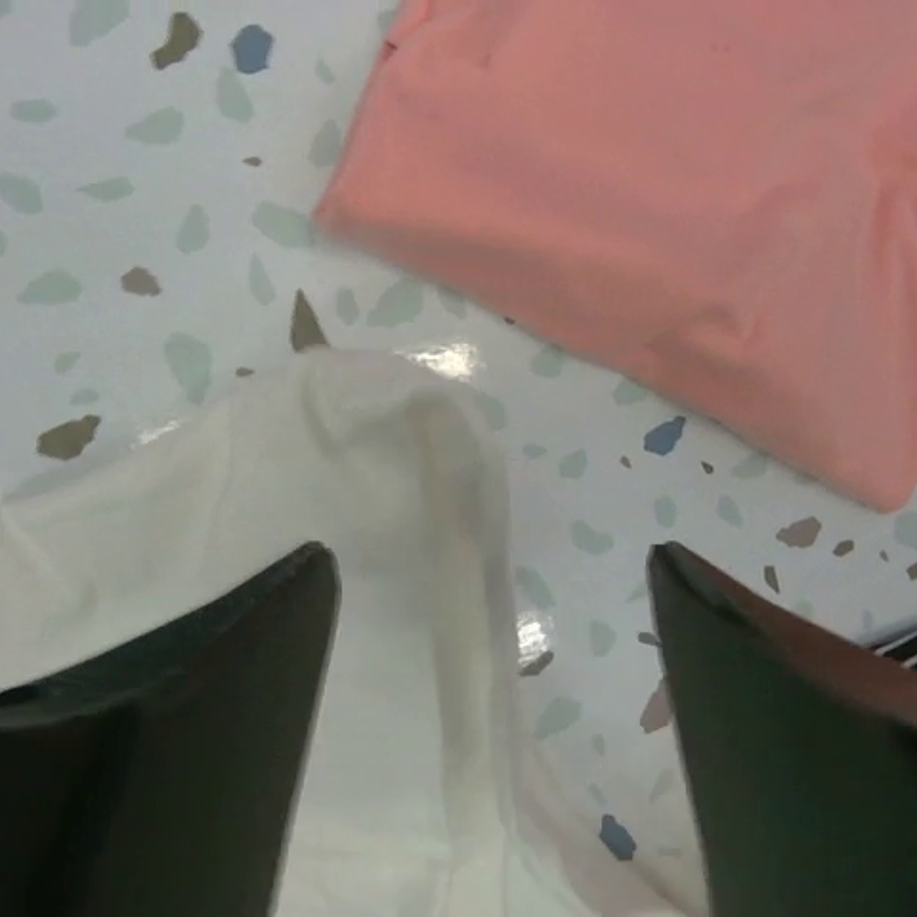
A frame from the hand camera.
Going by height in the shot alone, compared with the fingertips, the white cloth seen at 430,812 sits lower.
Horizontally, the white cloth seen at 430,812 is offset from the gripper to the left.
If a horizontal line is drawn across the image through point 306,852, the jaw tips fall above it.
